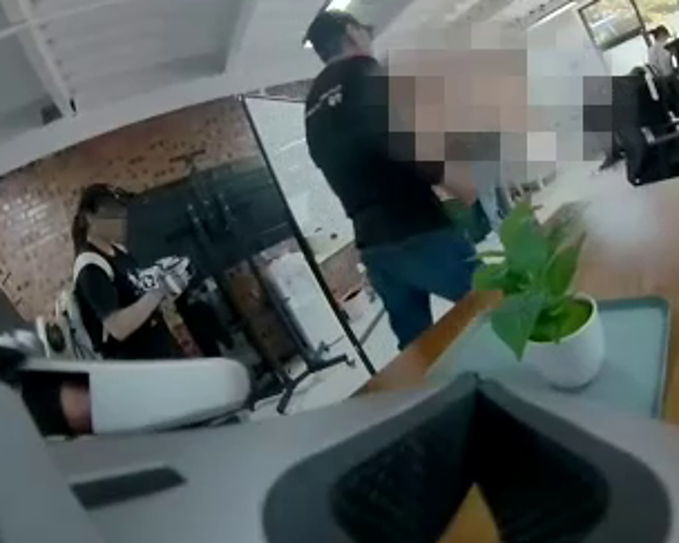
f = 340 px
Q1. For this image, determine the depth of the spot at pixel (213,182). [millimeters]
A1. 2624

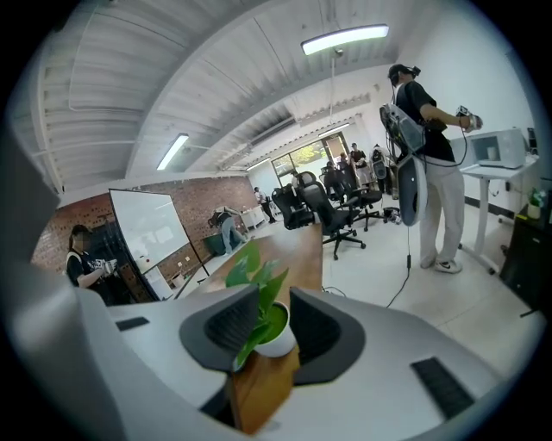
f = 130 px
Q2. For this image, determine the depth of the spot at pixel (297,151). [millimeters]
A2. 4433

